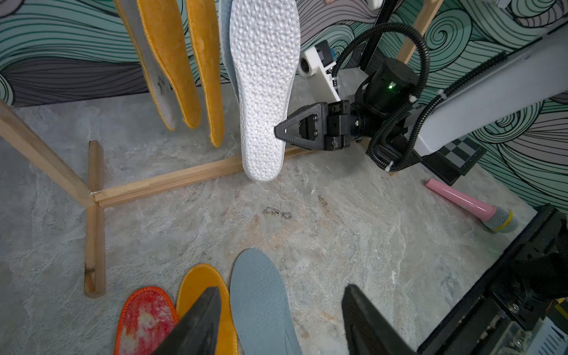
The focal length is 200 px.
Give me the side offset to the grey-blue insole at 259,298, measured from the fingertips. I need it in centimetres. Roughly is fine. Write numbers in words.
Answer: Left by three centimetres
How far in front of the tool tip does the grey-blue insole at 259,298 sit along the gripper's pointing direction, ignoring sideways offset (centimetres)? Roughly is fine. Write numbers in words.
Answer: Thirteen centimetres
Tell me whether the grey-blue insole at 259,298 is above or below the gripper axis in the wrist view, and how far. I need it in centimetres. Roughly is fine. Write numbers in words.
Answer: Down by nineteen centimetres
